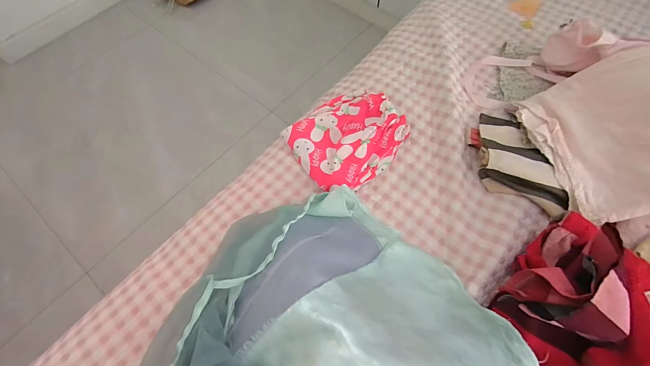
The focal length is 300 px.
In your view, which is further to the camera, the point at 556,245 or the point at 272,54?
the point at 272,54

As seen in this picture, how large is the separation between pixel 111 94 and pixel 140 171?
0.419 m

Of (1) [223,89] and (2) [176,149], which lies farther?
(1) [223,89]

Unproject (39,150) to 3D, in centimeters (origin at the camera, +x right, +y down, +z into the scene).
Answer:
(-118.5, -13.6, 122.5)

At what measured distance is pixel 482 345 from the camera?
364mm

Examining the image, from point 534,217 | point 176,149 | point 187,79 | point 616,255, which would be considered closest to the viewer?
point 616,255

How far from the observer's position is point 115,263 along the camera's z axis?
94.2 cm

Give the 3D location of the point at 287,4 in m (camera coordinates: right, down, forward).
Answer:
(-0.204, -0.972, 1.612)

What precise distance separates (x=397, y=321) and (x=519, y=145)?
0.418 meters

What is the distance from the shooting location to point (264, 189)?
53.0cm

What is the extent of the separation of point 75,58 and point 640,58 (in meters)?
1.960

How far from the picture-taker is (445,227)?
0.503 meters

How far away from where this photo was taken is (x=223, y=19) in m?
1.530

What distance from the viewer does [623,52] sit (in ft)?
1.645

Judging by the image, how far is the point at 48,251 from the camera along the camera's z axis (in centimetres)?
95.7

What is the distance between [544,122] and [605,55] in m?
0.149

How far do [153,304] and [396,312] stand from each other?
36.3cm

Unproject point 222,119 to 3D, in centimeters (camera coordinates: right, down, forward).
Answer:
(-40.7, -25.3, 117.4)

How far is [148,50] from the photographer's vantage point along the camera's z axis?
1339mm

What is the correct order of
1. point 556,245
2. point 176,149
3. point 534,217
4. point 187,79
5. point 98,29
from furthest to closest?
1. point 98,29
2. point 187,79
3. point 176,149
4. point 534,217
5. point 556,245

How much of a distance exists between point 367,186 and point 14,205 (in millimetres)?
1290

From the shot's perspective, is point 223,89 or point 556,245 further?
point 223,89

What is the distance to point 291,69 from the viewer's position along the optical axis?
137.4cm
